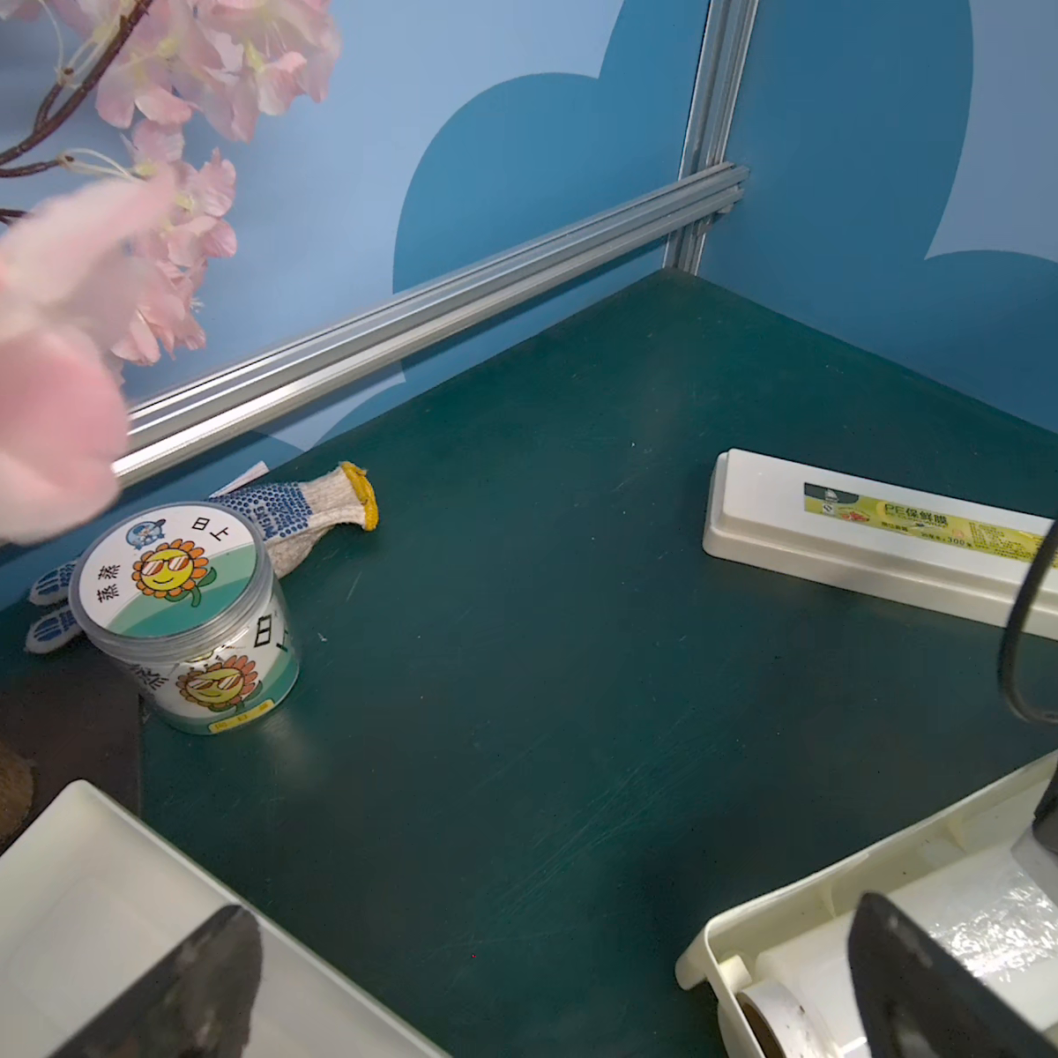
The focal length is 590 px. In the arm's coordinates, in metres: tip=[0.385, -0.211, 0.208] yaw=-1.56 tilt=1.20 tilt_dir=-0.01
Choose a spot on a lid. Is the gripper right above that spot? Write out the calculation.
Lid: at (175, 575)
Going straight down, the gripper lands at: (527, 1043)
Error right in the image ≈ -0.164 m
Error up in the image ≈ 0.150 m
Image right, in the arm's axes = (cos(yaw), sin(yaw)) = (cos(-1.56), sin(-1.56)) = (0.011, -1.000)
Image up, in the arm's axes = (-sin(yaw), cos(yaw)) = (1.000, 0.011)
Move = error right * image right + error up * image up = -0.164 * (0.011, -1.000) + 0.150 * (1.000, 0.011) = (0.148, 0.166) m
Target = tip + move = (0.385, -0.211) + (0.148, 0.166) = (0.533, -0.045) m
Length of the move = sqrt(0.148^2 + 0.166^2) = 0.222 m
Lined up (within 0.02 m)? 0.222 >= 0.02, so no
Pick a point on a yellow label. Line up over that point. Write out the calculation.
Yellow label: at (234, 721)
Going straight down, the gripper lands at: (527, 1043)
Error right in the image ≈ -0.157 m
Error up in the image ≈ 0.124 m
Image right, in the arm's axes = (cos(yaw), sin(yaw)) = (cos(-1.56), sin(-1.56)) = (0.011, -1.000)
Image up, in the arm's axes = (-sin(yaw), cos(yaw)) = (1.000, 0.011)
Move = error right * image right + error up * image up = -0.157 * (0.011, -1.000) + 0.124 * (1.000, 0.011) = (0.122, 0.158) m
Target = tip + move = (0.385, -0.211) + (0.122, 0.158) = (0.507, -0.053) m
Length of the move = sqrt(0.122^2 + 0.158^2) = 0.200 m
Lined up before the move (within 0.02 m)? 0.200 >= 0.02, so no
